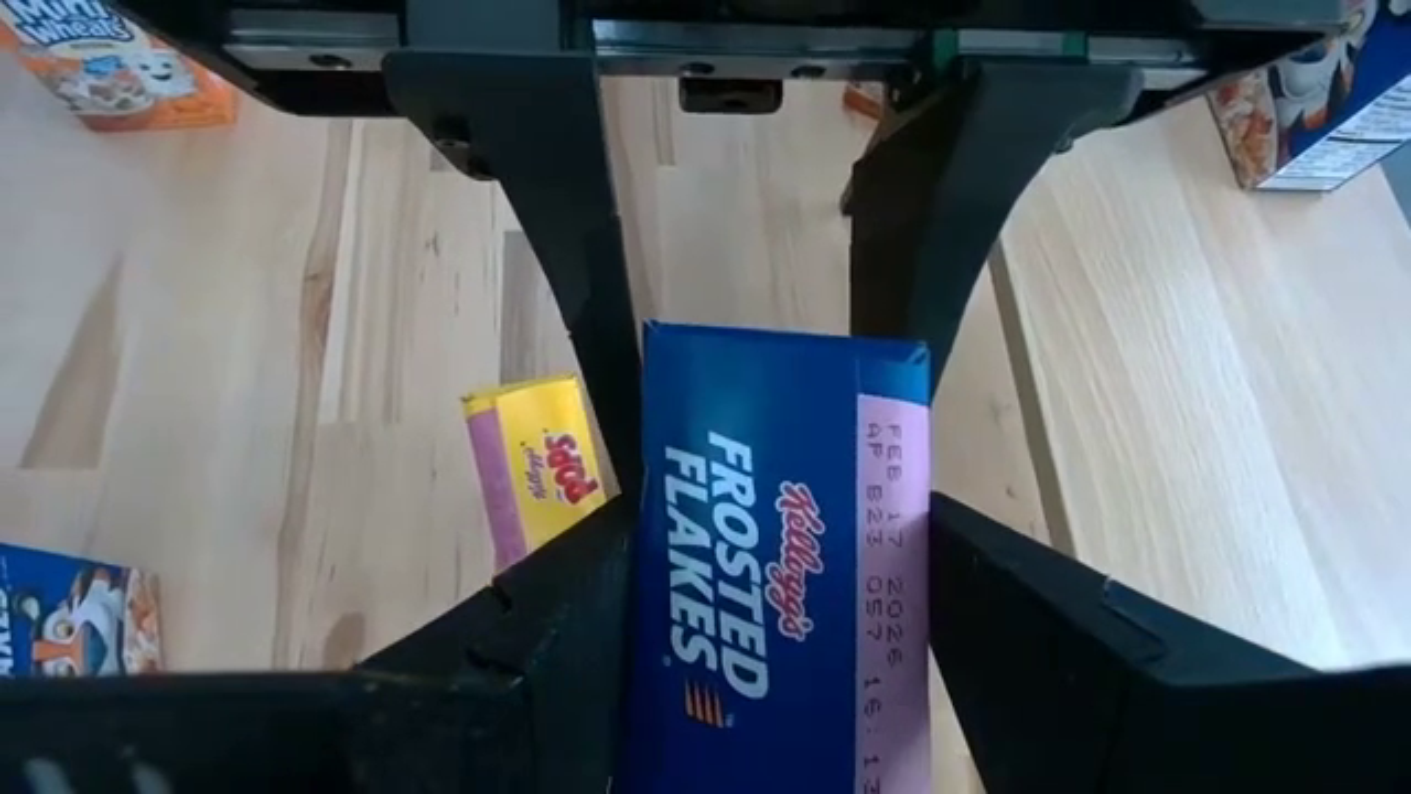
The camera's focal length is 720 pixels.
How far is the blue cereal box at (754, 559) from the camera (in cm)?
9.5
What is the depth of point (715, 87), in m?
0.13
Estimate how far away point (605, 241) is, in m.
0.11
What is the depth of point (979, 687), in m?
0.08
